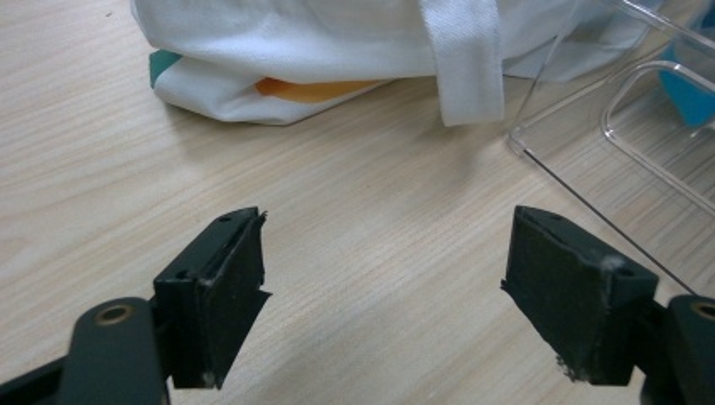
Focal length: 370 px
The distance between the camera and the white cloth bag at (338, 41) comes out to 6.1in.
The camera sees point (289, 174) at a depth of 6.8in.
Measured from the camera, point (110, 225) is 6.1in away.
